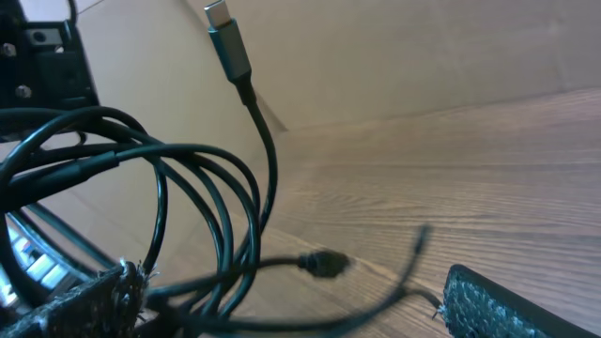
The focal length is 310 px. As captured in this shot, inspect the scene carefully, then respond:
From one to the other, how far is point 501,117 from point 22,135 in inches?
24.55

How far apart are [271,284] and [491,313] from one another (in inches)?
21.80

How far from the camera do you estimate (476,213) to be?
427 millimetres

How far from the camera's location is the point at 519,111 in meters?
0.509

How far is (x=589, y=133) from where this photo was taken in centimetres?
40.8

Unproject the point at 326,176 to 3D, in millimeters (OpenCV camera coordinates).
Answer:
(69, 23, 745)

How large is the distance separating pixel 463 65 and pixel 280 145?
66.0 cm

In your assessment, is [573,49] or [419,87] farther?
[419,87]

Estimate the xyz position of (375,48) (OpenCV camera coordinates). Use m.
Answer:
(0.163, -0.251, 0.641)

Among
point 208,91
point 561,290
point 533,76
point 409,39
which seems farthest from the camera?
point 208,91

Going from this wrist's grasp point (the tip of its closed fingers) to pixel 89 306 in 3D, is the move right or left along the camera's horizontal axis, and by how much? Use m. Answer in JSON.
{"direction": "left", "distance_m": 0.047}

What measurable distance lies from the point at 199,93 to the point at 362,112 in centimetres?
54.7

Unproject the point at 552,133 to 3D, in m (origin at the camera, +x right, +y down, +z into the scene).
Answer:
(0.373, -0.049, 0.442)

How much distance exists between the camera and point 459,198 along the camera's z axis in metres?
0.462

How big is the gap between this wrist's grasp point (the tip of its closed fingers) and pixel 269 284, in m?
0.532

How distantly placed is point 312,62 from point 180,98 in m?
0.459

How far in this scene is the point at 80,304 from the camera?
67mm

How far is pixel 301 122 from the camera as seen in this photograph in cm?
104.1

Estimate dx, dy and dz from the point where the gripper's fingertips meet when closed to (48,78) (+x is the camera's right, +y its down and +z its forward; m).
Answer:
(-0.147, -0.087, 0.083)

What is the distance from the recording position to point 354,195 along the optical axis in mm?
626

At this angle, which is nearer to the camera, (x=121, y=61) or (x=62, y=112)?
(x=62, y=112)

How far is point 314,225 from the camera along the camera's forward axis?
2.085 feet

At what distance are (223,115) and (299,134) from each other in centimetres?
27.4

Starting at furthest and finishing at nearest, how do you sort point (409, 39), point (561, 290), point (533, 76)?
1. point (409, 39)
2. point (533, 76)
3. point (561, 290)

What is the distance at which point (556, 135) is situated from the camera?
0.435 metres

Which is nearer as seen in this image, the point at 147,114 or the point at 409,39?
the point at 409,39

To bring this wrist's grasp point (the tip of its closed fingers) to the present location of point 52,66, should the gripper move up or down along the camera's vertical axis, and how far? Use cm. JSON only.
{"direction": "up", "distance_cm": 9.5}
